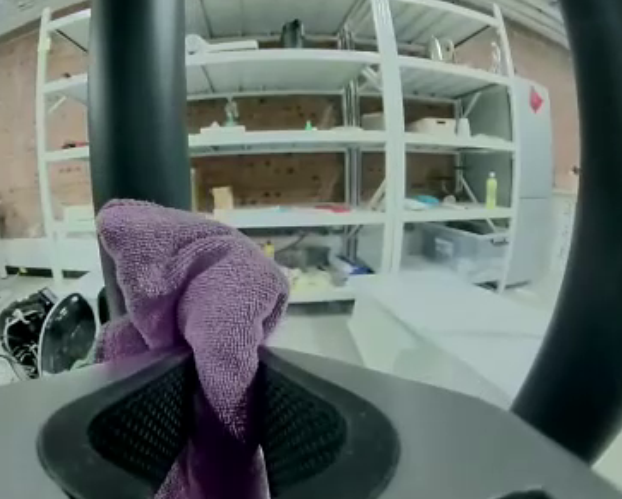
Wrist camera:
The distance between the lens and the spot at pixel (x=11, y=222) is 137 cm.
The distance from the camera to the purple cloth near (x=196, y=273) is 9 cm.
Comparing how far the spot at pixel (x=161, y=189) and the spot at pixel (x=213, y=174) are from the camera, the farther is the spot at pixel (x=213, y=174).
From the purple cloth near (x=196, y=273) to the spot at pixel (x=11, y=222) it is 297 cm.
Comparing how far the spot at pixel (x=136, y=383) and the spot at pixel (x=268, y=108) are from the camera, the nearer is the spot at pixel (x=136, y=383).
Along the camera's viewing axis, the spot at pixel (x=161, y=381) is 7 cm out.
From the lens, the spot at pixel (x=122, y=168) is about 9 cm away.
